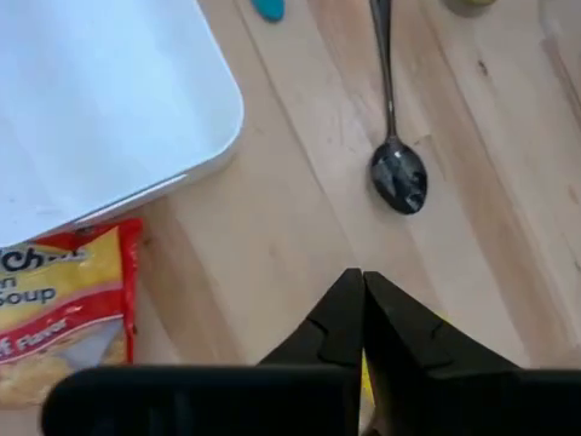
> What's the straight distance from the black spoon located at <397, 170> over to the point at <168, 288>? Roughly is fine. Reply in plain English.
Straight-line distance, the black spoon located at <397, 170> to the point at <168, 288>: 17cm.
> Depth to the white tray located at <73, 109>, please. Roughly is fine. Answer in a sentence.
The range from the camera to the white tray located at <73, 109> is 26cm.
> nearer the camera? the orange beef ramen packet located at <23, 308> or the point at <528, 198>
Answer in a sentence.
Comparing the orange beef ramen packet located at <23, 308> and the point at <528, 198>, the smaller distance from the camera belongs to the orange beef ramen packet located at <23, 308>.
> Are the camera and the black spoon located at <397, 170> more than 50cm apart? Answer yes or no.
No
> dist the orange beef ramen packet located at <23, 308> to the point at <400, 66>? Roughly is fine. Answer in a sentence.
The vector from the orange beef ramen packet located at <23, 308> to the point at <400, 66> has a length of 28cm.
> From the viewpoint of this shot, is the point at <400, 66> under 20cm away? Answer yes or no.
No
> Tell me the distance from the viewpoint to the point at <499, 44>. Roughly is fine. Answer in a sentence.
Measured from the camera, the point at <499, 44> is 28cm away.
